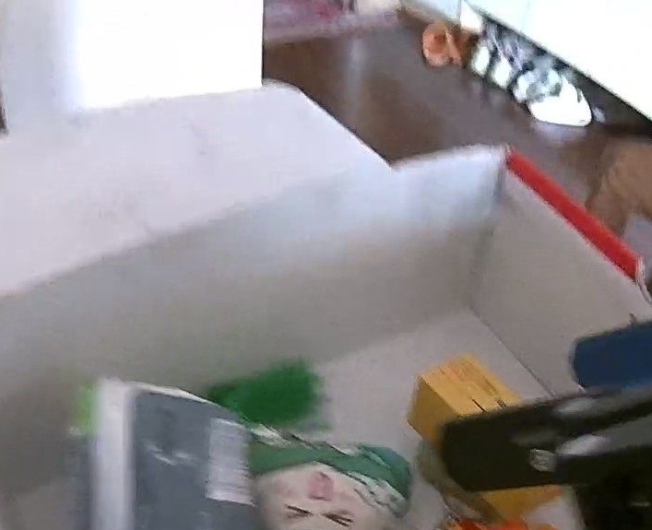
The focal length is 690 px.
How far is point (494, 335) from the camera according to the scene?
374mm

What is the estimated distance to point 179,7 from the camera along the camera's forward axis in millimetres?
1216

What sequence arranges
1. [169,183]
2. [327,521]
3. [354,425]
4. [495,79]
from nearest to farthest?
[327,521]
[354,425]
[169,183]
[495,79]

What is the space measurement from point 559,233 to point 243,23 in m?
1.137

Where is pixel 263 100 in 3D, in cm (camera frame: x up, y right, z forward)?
(13.9, -5.2, 56.8)

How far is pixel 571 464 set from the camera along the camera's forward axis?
96 mm

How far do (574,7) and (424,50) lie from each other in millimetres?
605

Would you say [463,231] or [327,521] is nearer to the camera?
[327,521]

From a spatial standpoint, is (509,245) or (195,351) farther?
(509,245)

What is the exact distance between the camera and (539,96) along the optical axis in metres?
2.157

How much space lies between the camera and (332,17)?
8.644ft

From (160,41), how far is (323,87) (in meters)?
1.042

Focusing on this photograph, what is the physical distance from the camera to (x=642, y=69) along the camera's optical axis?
73.37 inches

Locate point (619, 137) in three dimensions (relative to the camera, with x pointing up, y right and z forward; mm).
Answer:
(451, 942, 2108)

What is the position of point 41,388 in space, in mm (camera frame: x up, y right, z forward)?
(-45, -114, 257)

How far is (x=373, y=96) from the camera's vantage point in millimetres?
2203

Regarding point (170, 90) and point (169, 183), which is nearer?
point (169, 183)

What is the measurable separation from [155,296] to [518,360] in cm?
19.7

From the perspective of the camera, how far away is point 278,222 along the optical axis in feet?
0.936

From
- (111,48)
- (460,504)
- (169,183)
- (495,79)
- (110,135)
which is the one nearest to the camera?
(460,504)

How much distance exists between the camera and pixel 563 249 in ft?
1.004

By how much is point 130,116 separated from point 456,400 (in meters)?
0.383

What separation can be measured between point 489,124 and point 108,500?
206.5 centimetres
